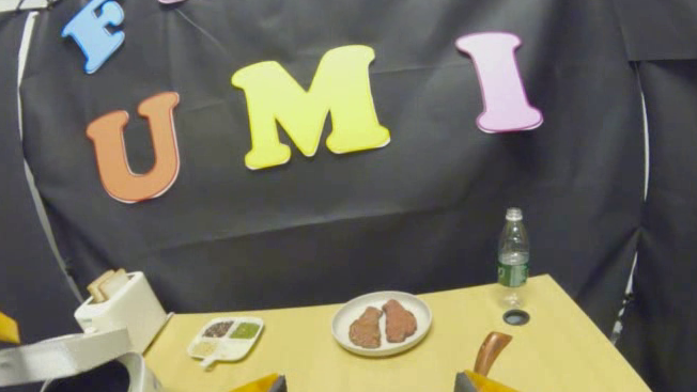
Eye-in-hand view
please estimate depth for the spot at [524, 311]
About 58.9 centimeters.

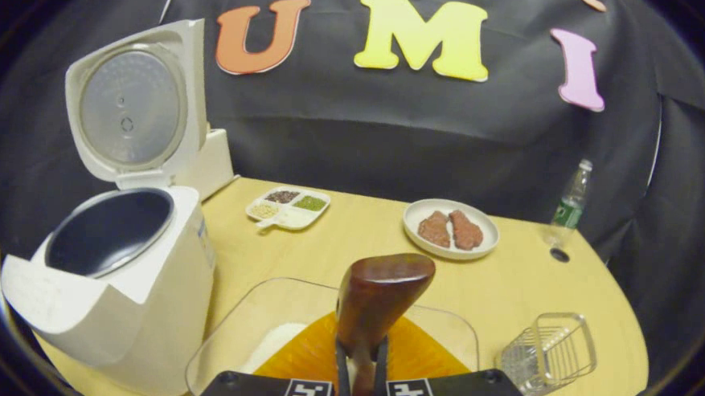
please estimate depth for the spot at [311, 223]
About 51.1 centimeters.

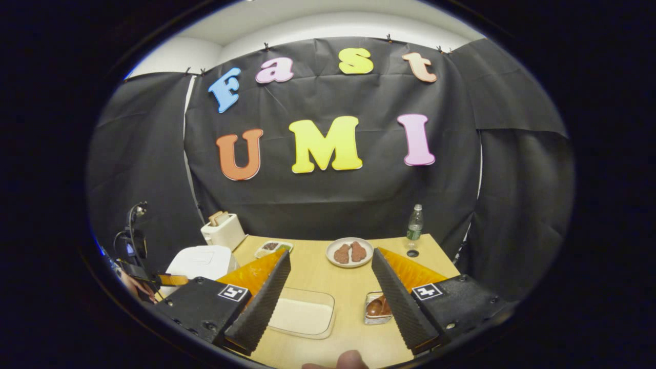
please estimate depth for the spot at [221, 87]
About 69.2 centimeters.

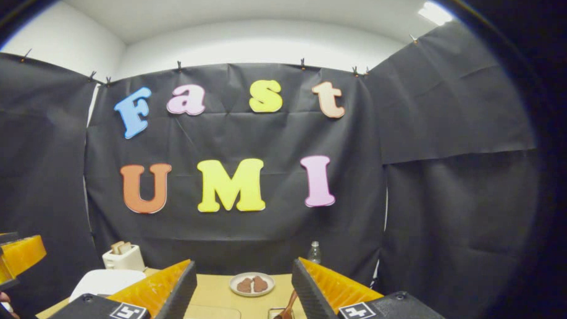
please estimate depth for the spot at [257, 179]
About 108.3 centimeters.

